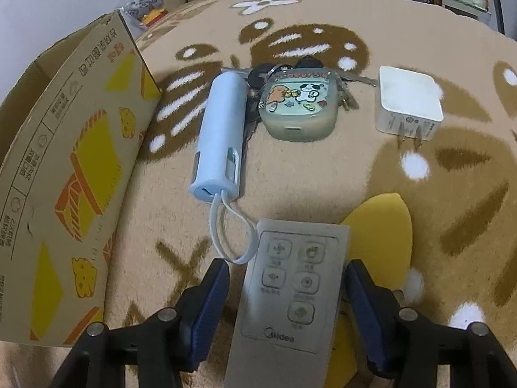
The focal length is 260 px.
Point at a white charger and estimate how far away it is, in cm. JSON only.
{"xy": [409, 101], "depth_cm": 14.6}
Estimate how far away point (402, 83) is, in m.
0.153
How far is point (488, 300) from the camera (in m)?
0.104
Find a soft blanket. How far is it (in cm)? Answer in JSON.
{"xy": [475, 214], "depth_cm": 12.8}
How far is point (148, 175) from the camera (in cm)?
18.1
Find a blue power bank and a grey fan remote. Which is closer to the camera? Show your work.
Blue power bank: pixel (221, 131), depth: about 15.7 cm
Grey fan remote: pixel (288, 314), depth: about 9.9 cm
Comparison: 9.9 < 15.7
Answer: grey fan remote
